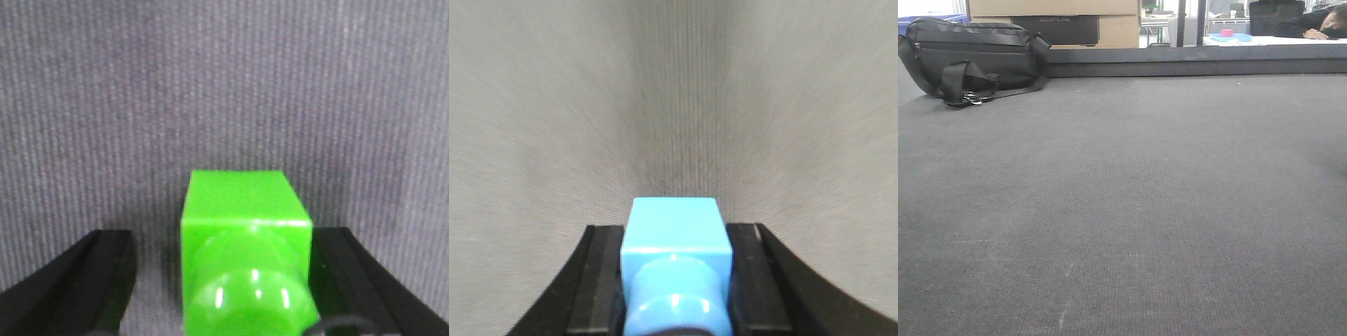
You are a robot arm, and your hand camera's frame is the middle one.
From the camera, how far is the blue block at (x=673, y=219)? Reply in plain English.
About 10 cm.
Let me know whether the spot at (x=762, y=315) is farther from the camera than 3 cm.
yes
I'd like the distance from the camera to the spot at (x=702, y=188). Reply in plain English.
Its depth is about 20 cm.
